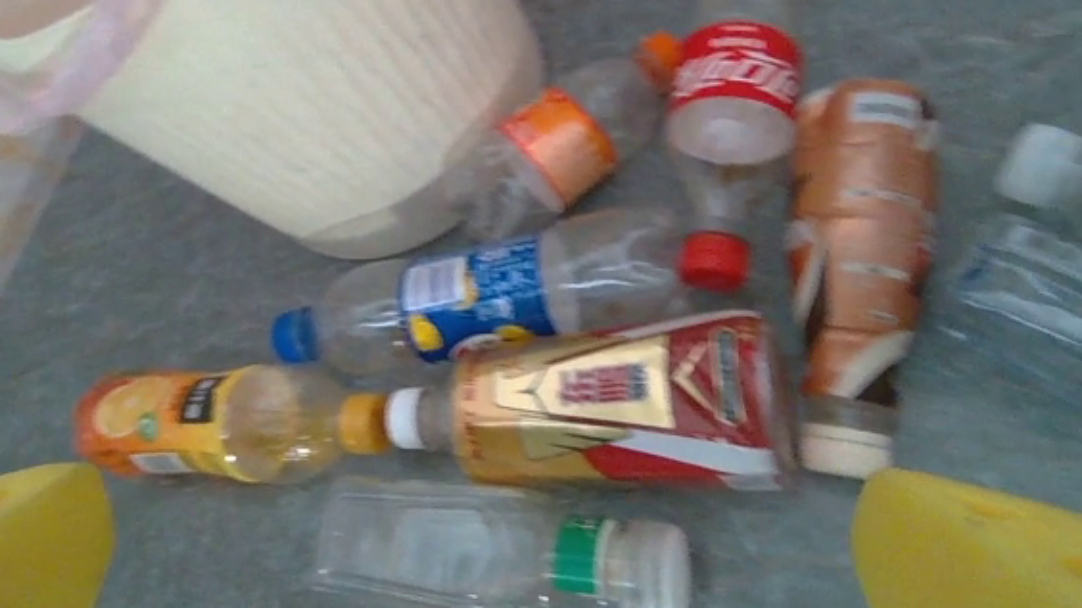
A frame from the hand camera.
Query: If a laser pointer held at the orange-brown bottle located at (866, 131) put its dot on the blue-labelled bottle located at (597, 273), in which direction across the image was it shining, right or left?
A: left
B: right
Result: A
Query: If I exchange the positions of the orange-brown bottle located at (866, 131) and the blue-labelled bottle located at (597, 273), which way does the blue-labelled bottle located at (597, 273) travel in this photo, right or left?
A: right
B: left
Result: A
